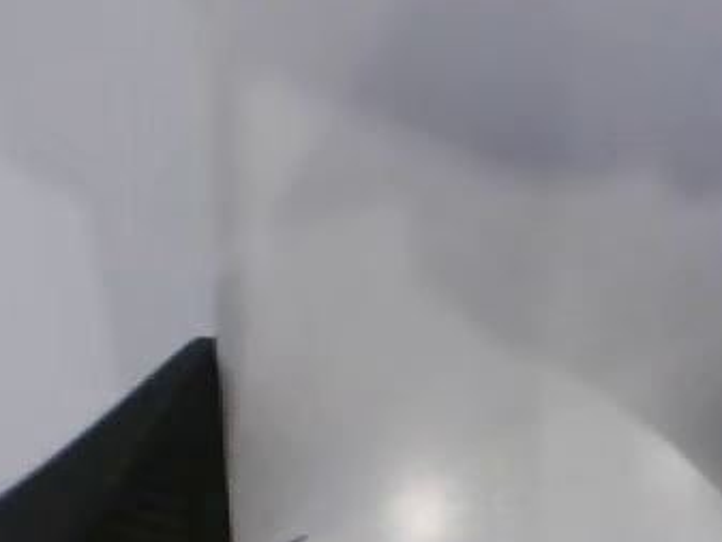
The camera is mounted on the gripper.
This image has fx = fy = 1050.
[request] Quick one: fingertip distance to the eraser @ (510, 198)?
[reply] My estimate: 0.028 m.
